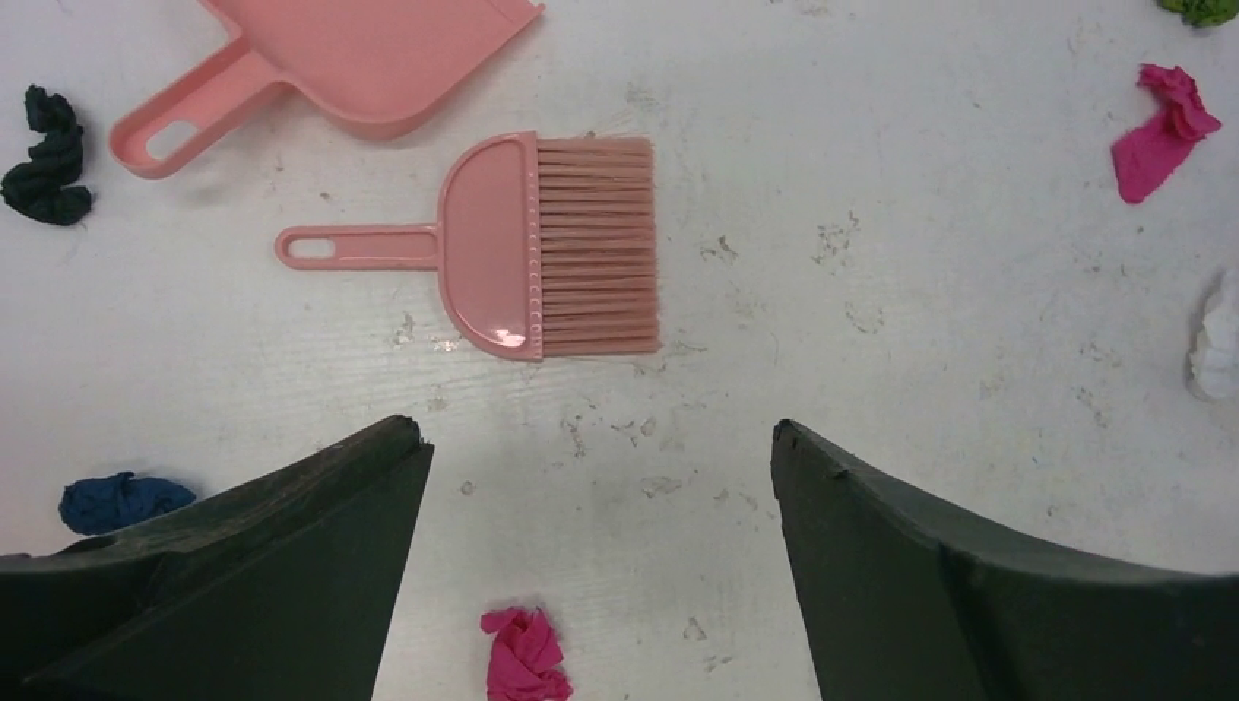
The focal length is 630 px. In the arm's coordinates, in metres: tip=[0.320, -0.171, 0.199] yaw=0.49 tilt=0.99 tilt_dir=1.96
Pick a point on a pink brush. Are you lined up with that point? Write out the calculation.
Pink brush: pixel (539, 247)
Spot straight below the gripper: (554, 423)
Offset right in the image ≈ -0.010 m
Offset up in the image ≈ 0.092 m
Image right, in the arm's axes = (cos(yaw), sin(yaw)) = (cos(0.49), sin(0.49)) = (0.882, 0.471)
Image up, in the arm's axes = (-sin(yaw), cos(yaw)) = (-0.471, 0.882)
Move = offset right × image right + offset up × image up = -0.010 × (0.882, 0.471) + 0.092 × (-0.471, 0.882) = (-0.052, 0.076) m
Goal = tip + move = (0.320, -0.171) + (-0.052, 0.076) = (0.268, -0.095) m
Length of the move = √((-0.052)² + 0.076²) = 0.092 m
Lined up (within 0.02 m)? 0.092 ≥ 0.02, so no
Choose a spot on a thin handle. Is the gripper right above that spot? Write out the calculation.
Thin handle: pixel (363, 247)
Spot straight below the gripper: (554, 423)
Offset right in the image ≈ -0.100 m
Offset up in the image ≈ 0.089 m
Image right, in the arm's axes = (cos(yaw), sin(yaw)) = (cos(0.49), sin(0.49)) = (0.882, 0.471)
Image up, in the arm's axes = (-sin(yaw), cos(yaw)) = (-0.471, 0.882)
Move = offset right × image right + offset up × image up = -0.100 × (0.882, 0.471) + 0.089 × (-0.471, 0.882) = (-0.130, 0.031) m
Goal = tip + move = (0.320, -0.171) + (-0.130, 0.031) = (0.190, -0.140) m
Length of the move = √((-0.130)² + 0.031²) = 0.134 m
Lined up (within 0.02 m)? 0.134 ≥ 0.02, so no
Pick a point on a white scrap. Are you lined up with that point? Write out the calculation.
White scrap: pixel (1214, 357)
Spot straight below the gripper: (554, 423)
Offset right in the image ≈ 0.397 m
Offset up in the image ≈ 0.042 m
Image right, in the arm's axes = (cos(yaw), sin(yaw)) = (cos(0.49), sin(0.49)) = (0.882, 0.471)
Image up, in the arm's axes = (-sin(yaw), cos(yaw)) = (-0.471, 0.882)
Move = offset right × image right + offset up × image up = 0.397 × (0.882, 0.471) + 0.042 × (-0.471, 0.882) = (0.330, 0.224) m
Goal = tip + move = (0.320, -0.171) + (0.330, 0.224) = (0.650, 0.053) m
Length of the move = √(0.330² + 0.224²) = 0.399 m
Lined up (within 0.02 m)? 0.399 ≥ 0.02, so no
